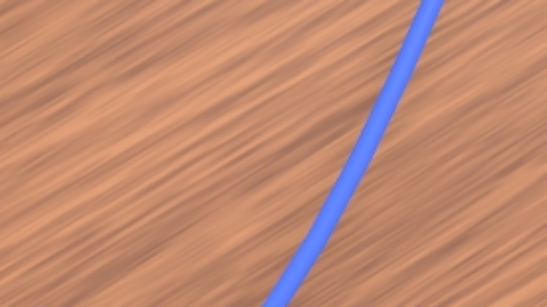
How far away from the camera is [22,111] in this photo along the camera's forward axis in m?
0.150

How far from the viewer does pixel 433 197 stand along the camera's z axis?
15.6 centimetres

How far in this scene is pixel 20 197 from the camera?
149 mm

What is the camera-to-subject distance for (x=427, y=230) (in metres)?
0.156

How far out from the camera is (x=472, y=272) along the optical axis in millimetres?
156

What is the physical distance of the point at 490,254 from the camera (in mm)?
157
